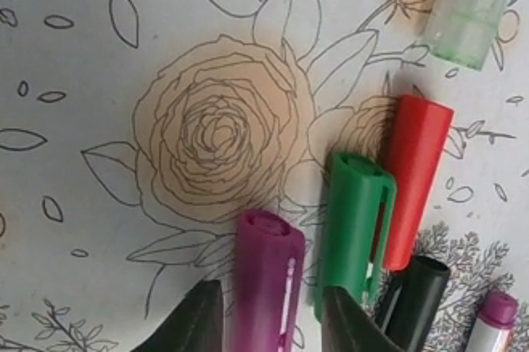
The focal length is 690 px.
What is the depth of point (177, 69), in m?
0.13
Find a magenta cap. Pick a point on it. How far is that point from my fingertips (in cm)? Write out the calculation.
Where the fingertips would meet: at (276, 300), depth ~ 14.9 cm
Magenta cap: at (270, 245), depth ~ 14.3 cm
Forward = object depth - fingertip depth = 14.3 - 14.9 = -0.6 cm
Right of the fingertips ~ -0.1 cm
Down from the fingertips ~ -1.2 cm
Distance = sqrt(forward**2 + right**2 + down**2) = sqrt((-0.6)**2 + (-0.1)**2 + (-1.2)**2) = 1.3 cm
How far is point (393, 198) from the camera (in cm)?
15.4
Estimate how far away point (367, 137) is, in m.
0.16
